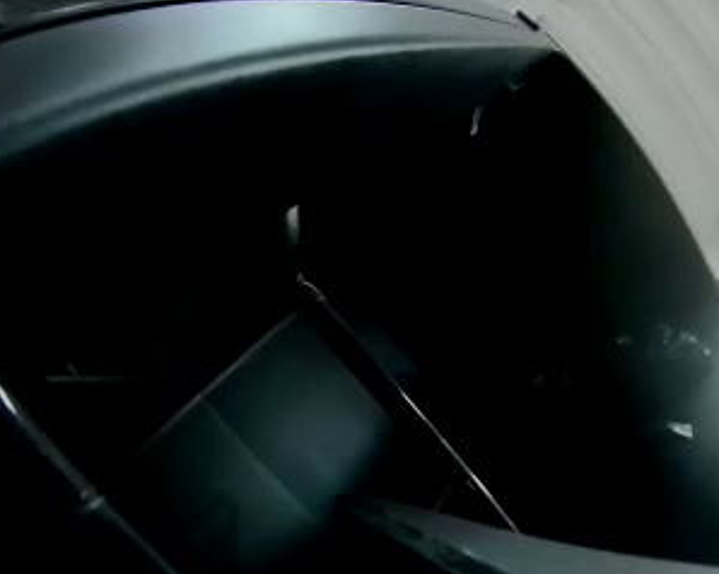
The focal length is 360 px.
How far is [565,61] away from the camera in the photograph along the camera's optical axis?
29.7 cm

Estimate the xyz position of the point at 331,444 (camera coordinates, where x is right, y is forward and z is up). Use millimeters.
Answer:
(-24, 348, -160)

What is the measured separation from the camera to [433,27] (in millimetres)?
84

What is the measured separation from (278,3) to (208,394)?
1.013 ft

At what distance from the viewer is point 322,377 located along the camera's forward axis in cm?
37.3

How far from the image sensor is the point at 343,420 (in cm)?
36.8

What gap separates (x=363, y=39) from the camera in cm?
5.8

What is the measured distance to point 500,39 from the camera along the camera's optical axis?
0.13 metres

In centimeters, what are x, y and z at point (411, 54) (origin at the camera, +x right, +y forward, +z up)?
(1.4, 8.4, 5.7)

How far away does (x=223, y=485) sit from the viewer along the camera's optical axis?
27.3cm

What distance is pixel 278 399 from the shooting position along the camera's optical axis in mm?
334

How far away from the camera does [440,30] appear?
0.283 feet

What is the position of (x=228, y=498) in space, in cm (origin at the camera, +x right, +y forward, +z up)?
(-11.0, 27.1, -18.5)
